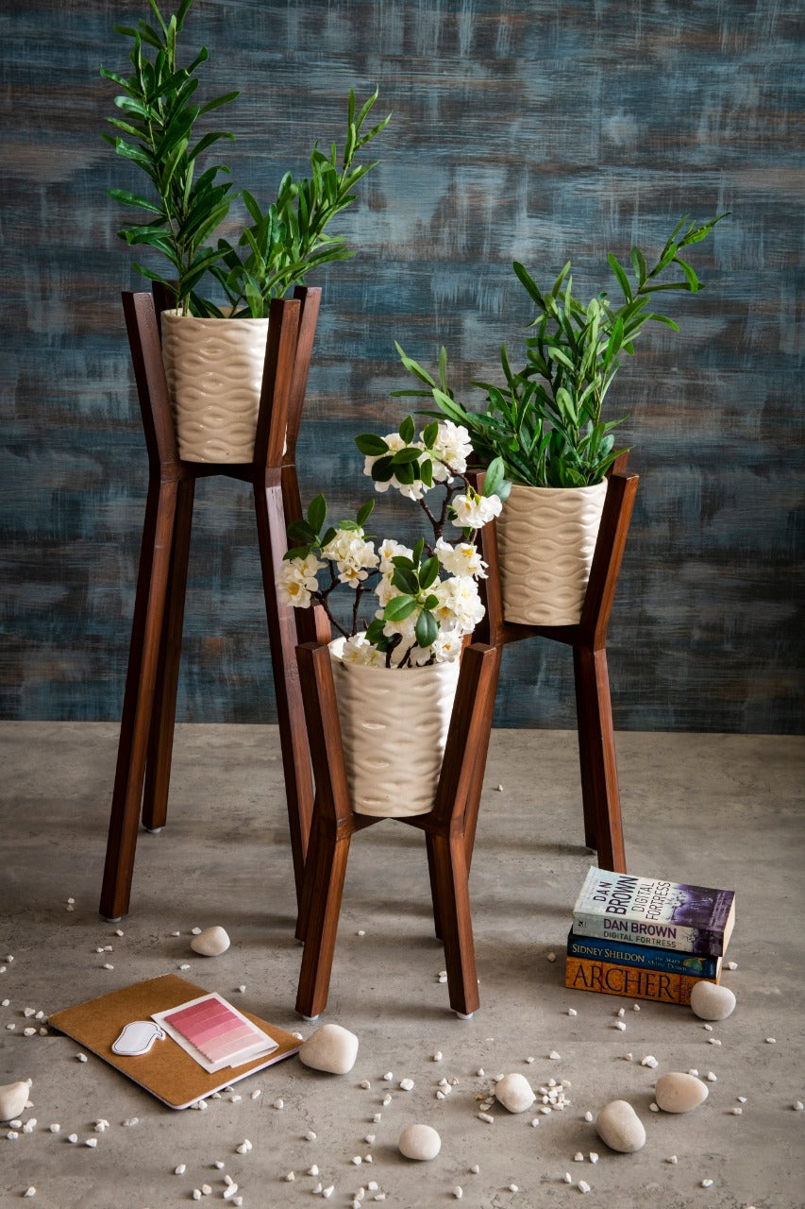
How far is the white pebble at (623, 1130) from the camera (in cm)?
164.6
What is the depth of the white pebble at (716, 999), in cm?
194.8
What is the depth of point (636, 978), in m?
2.006
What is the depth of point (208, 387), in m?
2.137
